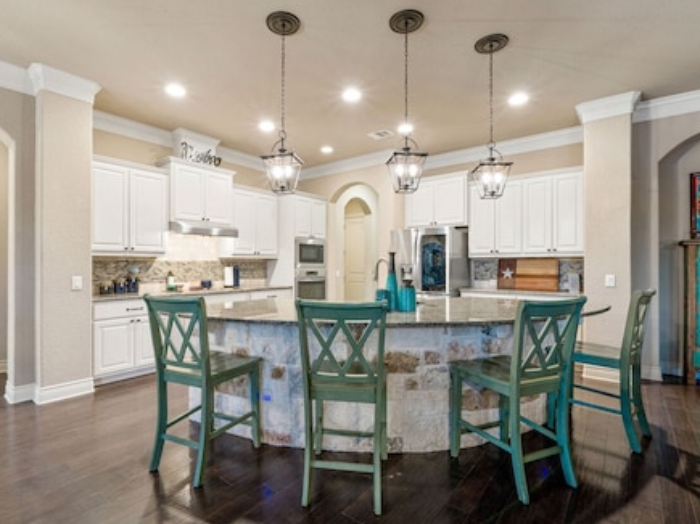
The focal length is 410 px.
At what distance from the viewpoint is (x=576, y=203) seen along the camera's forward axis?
4.93 meters

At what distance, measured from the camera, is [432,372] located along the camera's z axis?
2.62 meters

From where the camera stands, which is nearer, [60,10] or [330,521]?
[330,521]

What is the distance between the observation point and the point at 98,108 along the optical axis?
433 centimetres

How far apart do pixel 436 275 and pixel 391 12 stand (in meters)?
3.52

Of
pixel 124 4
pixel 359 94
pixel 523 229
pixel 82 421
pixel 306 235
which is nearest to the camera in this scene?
pixel 124 4

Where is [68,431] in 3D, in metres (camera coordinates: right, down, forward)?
(-2.05, 1.23, 2.87)

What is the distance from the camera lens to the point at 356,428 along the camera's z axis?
261cm

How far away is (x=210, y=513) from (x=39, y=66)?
12.3 ft

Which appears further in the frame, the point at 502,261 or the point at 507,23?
the point at 502,261

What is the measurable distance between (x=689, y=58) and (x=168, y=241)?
550cm

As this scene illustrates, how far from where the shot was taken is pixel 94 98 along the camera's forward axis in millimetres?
3843

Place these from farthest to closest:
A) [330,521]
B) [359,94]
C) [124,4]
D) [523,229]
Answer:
[523,229]
[359,94]
[124,4]
[330,521]

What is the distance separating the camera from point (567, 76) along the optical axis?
150 inches

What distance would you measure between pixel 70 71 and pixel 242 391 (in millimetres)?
3174

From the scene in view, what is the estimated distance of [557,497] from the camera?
2179 mm

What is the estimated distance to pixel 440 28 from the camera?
295 cm

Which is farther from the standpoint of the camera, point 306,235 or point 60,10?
point 306,235

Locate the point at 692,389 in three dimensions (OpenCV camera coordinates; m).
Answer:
(3.22, 1.20, 4.12)

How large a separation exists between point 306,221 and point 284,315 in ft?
12.8

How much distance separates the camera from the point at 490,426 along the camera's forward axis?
8.51 ft

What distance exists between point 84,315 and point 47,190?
1.18 meters

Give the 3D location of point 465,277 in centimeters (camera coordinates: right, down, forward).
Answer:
(156, 20, 575)
